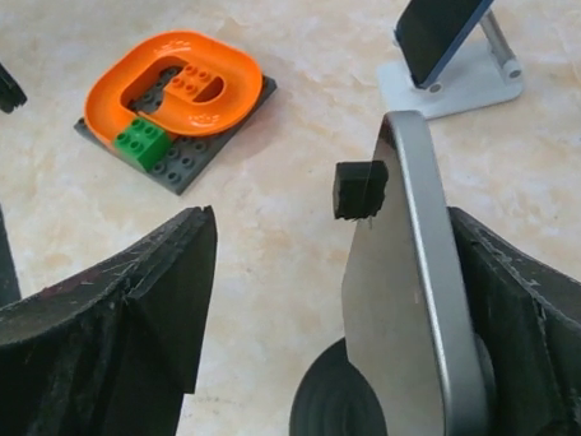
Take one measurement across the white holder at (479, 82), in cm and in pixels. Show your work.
Physical span ≈ 10.4 cm
Edges: (391, 110), (511, 50)
Span in the image = √((511 - 391)² + (110 - 50)²) = 134 px
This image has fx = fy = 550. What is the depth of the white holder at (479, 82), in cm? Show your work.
Depth = focal length · physical span / span in the image = 550 · 10.4 / 134 = 42.7 cm
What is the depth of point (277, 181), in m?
0.425
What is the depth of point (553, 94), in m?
0.441
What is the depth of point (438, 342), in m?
0.093
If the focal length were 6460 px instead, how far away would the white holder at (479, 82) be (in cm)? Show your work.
Depth = focal length · physical span / span in the image = 6460 · 10.4 / 134 = 501.4 cm
